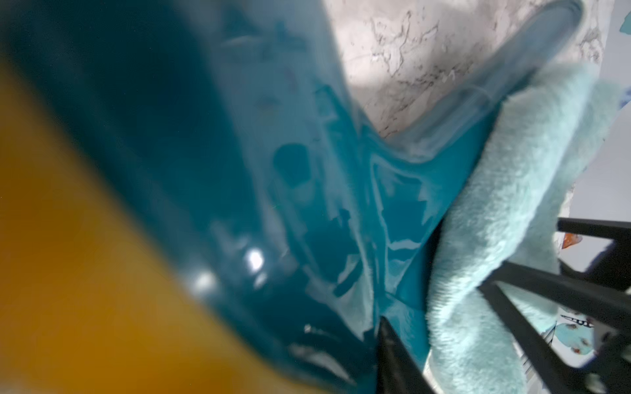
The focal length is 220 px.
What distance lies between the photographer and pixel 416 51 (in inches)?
5.84

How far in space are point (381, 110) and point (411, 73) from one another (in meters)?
0.04

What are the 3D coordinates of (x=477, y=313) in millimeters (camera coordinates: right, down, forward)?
(106, 70, 147)

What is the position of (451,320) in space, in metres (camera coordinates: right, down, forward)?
(0.085, 0.071, 0.141)

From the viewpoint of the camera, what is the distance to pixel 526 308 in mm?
150

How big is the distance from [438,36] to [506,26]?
0.346 feet

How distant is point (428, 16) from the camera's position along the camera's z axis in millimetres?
149

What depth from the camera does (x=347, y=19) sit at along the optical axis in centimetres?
11.8

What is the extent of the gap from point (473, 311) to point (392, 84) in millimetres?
149

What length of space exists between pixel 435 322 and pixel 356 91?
0.14 m

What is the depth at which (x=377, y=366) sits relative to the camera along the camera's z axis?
0.252 feet

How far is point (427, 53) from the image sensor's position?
0.506ft

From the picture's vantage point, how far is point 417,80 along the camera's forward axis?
0.15m

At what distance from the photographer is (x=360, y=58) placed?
0.13 metres

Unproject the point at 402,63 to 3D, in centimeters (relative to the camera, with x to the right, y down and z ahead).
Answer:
(5.5, -8.4, 14.4)

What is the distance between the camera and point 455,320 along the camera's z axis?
0.465 feet

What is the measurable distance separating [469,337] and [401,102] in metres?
0.15
